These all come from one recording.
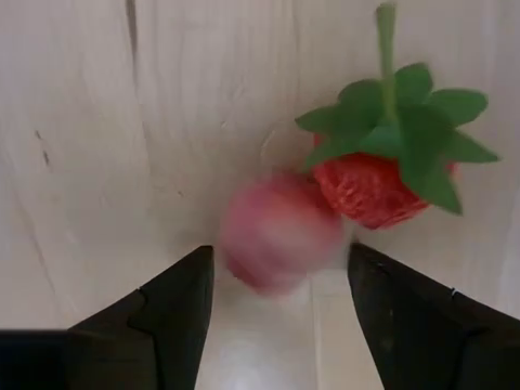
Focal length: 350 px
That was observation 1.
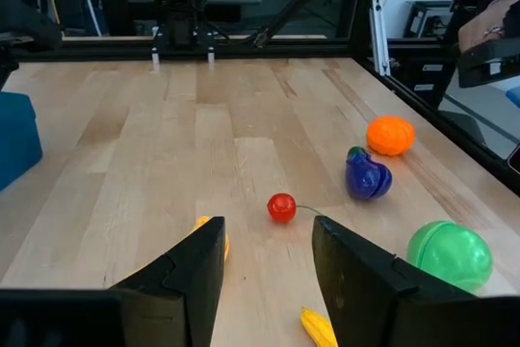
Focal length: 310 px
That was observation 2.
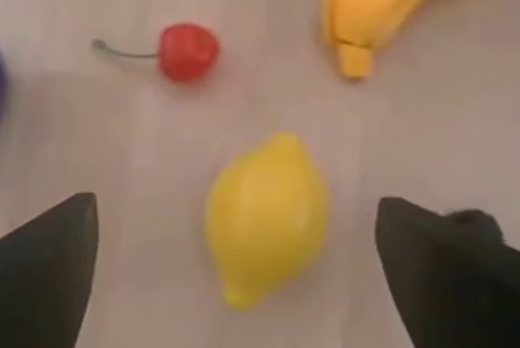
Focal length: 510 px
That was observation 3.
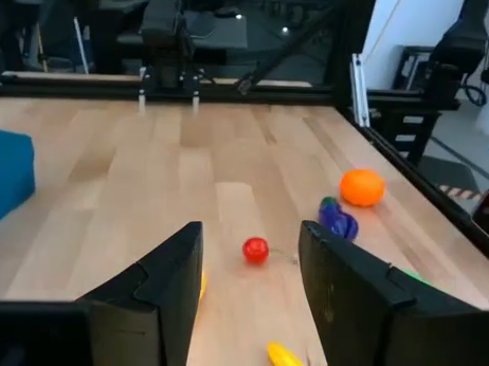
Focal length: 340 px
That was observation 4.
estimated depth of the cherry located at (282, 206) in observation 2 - 26.4 cm.
